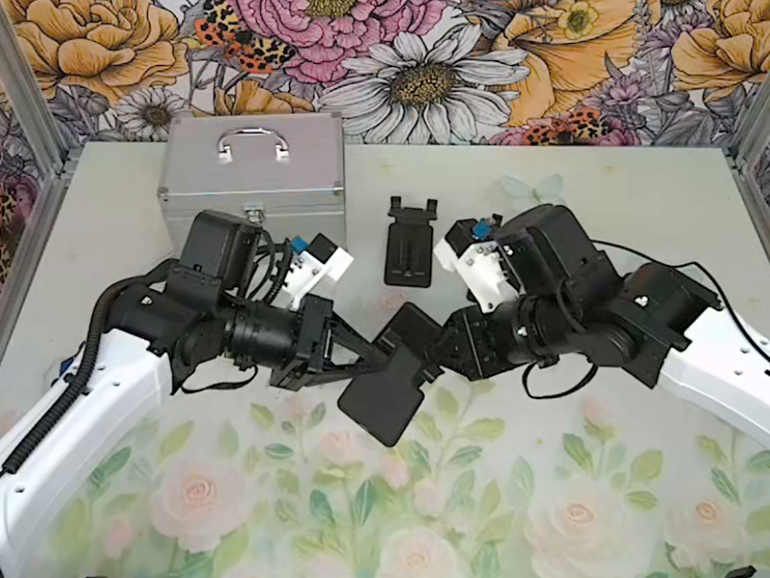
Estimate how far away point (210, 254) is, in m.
0.63
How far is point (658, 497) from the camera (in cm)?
87.5
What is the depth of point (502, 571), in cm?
82.2
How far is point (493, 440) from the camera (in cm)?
91.7
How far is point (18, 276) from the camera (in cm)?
114.1
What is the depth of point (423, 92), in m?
1.19
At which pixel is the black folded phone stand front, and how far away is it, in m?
(410, 241), 1.029 m
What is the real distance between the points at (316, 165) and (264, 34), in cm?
23.5
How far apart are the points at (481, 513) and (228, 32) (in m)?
0.76
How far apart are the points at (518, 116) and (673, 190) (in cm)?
28.3
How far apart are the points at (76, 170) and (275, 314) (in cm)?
70.6
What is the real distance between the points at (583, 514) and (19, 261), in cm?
91.2
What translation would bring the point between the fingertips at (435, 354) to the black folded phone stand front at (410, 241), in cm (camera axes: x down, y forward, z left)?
-10.8, 27.4, 1.2
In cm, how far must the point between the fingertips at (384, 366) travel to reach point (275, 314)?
12.2
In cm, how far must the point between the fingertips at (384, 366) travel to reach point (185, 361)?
21.0
